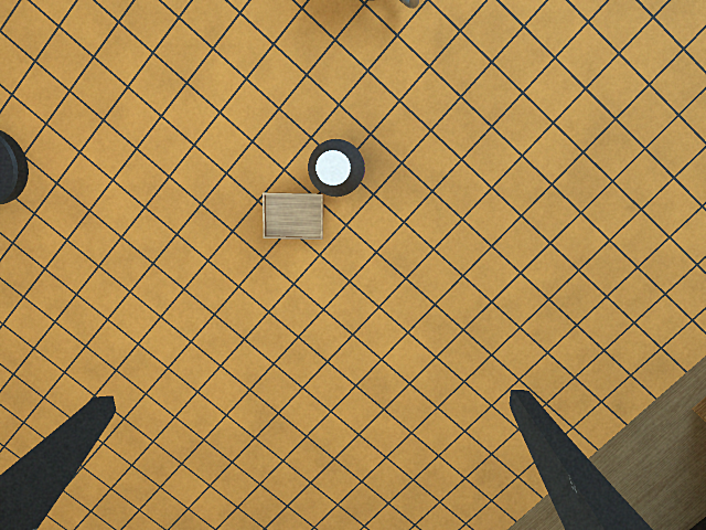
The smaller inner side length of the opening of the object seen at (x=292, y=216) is 48 mm.
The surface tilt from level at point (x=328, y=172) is 0°.
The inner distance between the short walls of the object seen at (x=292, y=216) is 65 mm.
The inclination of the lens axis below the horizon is 79°.
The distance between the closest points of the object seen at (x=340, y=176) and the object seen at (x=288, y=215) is 8 mm.
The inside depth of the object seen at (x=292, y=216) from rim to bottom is 8 mm.
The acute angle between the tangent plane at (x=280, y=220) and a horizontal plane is 0°.
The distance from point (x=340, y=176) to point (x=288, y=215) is 153 mm.
